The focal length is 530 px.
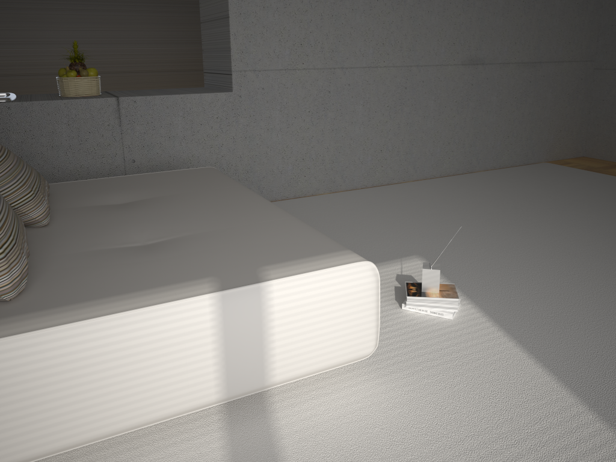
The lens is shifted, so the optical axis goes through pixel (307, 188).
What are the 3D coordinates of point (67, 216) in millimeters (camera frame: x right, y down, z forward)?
(-1249, 144, 2758)

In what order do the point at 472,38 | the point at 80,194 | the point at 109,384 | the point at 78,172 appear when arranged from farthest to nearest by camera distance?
the point at 472,38 → the point at 78,172 → the point at 80,194 → the point at 109,384

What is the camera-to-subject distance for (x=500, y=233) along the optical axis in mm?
3955

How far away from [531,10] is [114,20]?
562 centimetres

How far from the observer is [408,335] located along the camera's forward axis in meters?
2.55

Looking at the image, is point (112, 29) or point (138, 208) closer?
point (138, 208)

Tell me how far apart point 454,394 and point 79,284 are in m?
1.49

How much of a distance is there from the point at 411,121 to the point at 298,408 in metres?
3.90

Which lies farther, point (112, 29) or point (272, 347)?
point (112, 29)

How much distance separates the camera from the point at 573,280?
3138 millimetres

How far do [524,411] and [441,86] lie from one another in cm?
405

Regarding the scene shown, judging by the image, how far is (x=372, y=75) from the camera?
512cm

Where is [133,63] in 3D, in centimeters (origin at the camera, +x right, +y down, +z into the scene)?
(-262, -187, 797)

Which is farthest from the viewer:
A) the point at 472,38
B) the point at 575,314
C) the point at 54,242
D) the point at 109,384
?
the point at 472,38

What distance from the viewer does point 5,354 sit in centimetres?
155

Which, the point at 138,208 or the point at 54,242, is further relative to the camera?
the point at 138,208

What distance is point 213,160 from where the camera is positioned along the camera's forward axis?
4.59 meters

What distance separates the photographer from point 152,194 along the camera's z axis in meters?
3.18

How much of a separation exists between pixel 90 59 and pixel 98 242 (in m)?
6.14

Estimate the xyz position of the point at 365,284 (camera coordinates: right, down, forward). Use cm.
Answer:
(23, 38, 209)

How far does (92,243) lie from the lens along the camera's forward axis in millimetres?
2357

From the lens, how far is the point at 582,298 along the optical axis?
291 cm

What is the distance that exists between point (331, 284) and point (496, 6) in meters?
4.67
